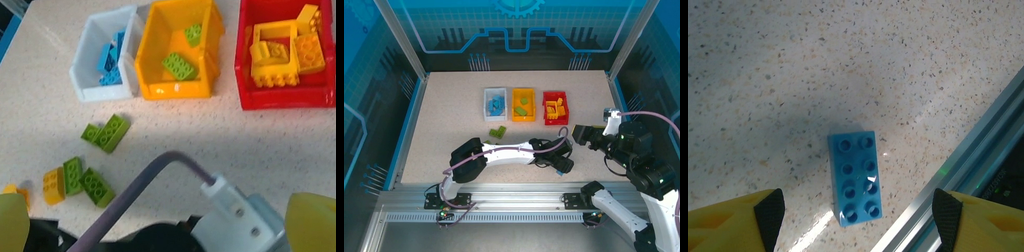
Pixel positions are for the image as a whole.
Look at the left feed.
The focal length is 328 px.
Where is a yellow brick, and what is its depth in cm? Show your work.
Position in the image: (54, 184)
Edges: (52, 170), (54, 204)
Size in pixels = sqrt((54 - 52)**2 + (204 - 170)**2) = 34 px
True size ~ 5.8 cm
Depth = focal length * true size / size in pixels = 328 * 5.8 / 34 = 56.0 cm
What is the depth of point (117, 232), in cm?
48.5
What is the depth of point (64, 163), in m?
0.589
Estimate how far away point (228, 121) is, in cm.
49.5
